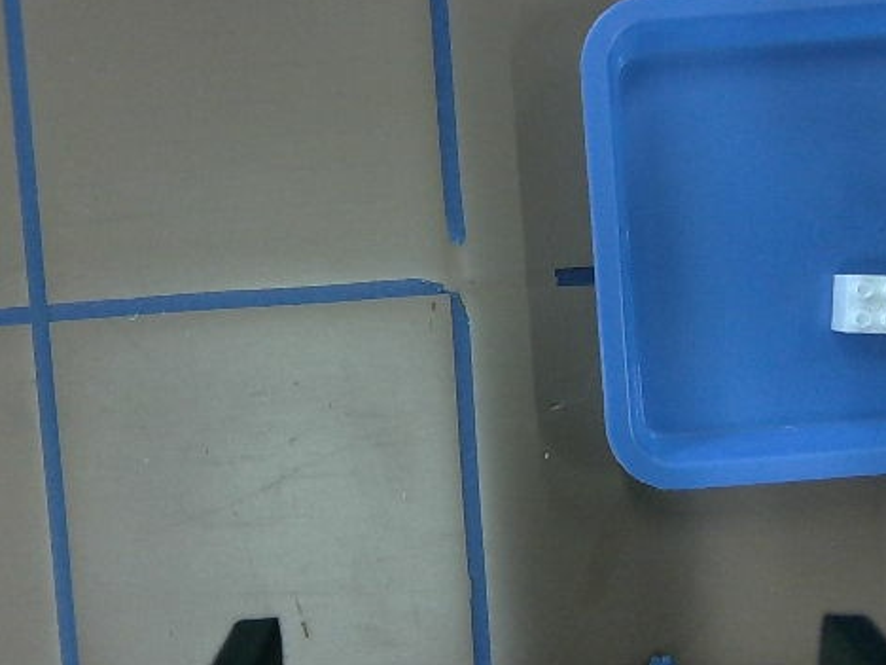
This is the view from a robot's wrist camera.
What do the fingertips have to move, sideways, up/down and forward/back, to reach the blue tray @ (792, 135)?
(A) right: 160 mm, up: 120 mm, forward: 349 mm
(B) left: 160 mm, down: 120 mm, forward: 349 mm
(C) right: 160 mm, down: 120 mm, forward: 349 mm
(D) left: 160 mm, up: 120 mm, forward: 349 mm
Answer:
(A) right: 160 mm, up: 120 mm, forward: 349 mm
